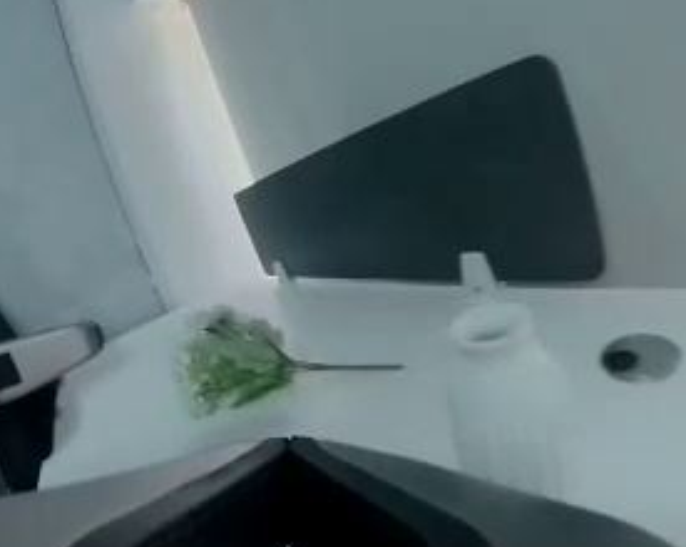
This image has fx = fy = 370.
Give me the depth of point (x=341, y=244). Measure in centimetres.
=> The depth is 66.9 centimetres.
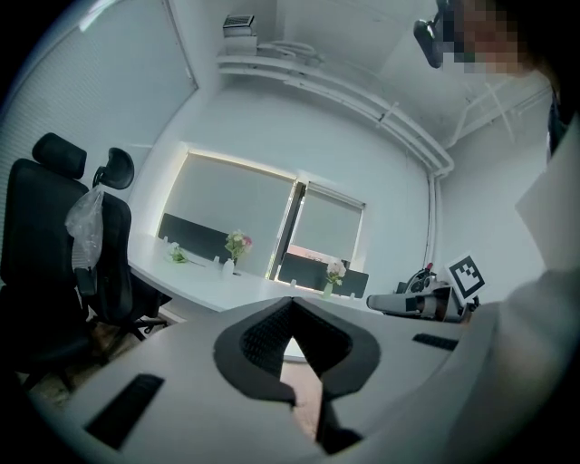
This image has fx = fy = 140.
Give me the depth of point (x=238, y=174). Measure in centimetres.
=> The depth is 126.5 centimetres.
